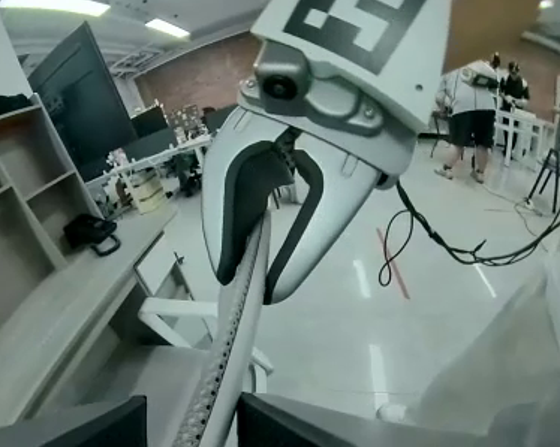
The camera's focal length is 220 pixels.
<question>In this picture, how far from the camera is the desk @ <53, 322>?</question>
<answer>31.7 centimetres</answer>
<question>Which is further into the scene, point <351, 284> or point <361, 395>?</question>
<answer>point <351, 284></answer>
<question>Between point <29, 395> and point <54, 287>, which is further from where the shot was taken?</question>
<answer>point <54, 287></answer>
